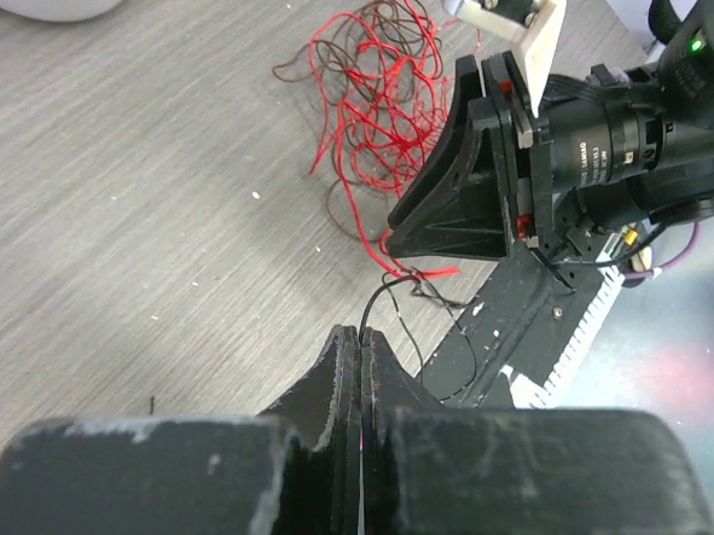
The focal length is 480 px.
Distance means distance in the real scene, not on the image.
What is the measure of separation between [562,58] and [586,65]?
38 millimetres

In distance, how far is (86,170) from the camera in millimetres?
318

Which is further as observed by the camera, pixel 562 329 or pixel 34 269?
pixel 562 329

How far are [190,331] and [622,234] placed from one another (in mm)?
444

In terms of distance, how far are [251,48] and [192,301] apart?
0.21 meters

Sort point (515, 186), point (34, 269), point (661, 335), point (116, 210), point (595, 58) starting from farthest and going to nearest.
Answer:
1. point (595, 58)
2. point (661, 335)
3. point (116, 210)
4. point (34, 269)
5. point (515, 186)

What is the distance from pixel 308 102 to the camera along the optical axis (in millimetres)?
392

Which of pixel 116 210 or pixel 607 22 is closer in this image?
pixel 116 210

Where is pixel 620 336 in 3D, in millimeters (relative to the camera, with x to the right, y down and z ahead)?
(271, 71, 477)

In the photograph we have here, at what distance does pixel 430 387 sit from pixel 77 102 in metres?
0.33

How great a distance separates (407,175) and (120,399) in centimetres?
27.8

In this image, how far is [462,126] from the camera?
0.880 feet

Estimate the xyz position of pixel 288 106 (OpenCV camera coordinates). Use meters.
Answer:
(-0.055, -0.129, 0.384)

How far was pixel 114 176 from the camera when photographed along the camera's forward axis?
32.4cm

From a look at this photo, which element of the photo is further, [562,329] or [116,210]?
[562,329]

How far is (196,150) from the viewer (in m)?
0.35

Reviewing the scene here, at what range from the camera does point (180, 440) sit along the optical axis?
0.108 ft

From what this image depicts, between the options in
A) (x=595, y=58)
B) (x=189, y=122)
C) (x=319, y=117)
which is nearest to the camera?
(x=189, y=122)

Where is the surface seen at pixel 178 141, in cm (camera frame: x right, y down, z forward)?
(-12.8, -9.0, 34.5)

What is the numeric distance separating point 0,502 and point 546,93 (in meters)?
0.27

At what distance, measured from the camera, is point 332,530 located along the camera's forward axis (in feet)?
0.21

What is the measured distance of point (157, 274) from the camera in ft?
1.06

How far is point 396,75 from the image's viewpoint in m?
0.43
